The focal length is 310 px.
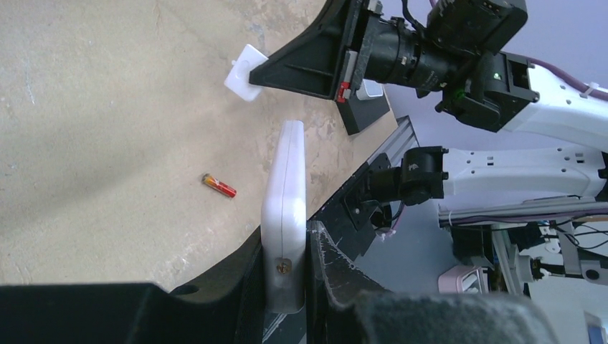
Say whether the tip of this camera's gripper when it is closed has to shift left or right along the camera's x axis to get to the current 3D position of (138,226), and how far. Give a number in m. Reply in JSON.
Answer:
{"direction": "left", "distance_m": 0.153}

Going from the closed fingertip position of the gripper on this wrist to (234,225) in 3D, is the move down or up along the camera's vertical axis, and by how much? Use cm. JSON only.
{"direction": "down", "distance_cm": 3.6}

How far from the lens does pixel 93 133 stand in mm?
273

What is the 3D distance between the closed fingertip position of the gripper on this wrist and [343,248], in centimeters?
37.8

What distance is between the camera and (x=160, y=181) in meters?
0.311

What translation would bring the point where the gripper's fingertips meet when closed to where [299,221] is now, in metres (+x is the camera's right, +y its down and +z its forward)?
(0.005, -0.008, -0.040)

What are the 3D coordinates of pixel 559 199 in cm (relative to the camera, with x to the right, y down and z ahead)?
(56.5, 5.6, 68.6)

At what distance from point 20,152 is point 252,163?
0.226 meters

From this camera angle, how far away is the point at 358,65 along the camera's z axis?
28.5 centimetres

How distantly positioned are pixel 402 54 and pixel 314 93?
0.093 metres

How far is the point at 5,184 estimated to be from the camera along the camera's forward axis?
0.742 ft

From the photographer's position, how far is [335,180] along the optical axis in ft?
1.761

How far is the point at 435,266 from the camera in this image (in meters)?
0.785

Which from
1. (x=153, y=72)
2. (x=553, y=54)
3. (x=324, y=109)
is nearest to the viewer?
(x=153, y=72)

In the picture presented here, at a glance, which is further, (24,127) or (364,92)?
(364,92)

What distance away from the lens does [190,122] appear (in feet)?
1.137

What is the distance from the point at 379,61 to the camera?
0.298 meters

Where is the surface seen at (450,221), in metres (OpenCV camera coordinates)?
(0.389, 0.127, 0.841)

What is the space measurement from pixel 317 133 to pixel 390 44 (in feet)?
0.796

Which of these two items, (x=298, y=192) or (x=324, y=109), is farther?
(x=324, y=109)

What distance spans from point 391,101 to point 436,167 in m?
0.359

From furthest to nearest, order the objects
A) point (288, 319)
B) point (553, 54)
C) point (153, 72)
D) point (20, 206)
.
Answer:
1. point (553, 54)
2. point (288, 319)
3. point (153, 72)
4. point (20, 206)

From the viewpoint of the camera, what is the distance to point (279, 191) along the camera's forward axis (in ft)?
0.379

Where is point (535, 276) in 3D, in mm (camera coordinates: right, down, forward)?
(961, 430, 1289)

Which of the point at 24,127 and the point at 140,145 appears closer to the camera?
the point at 24,127

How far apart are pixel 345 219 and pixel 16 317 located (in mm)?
509

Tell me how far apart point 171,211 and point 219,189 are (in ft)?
0.193
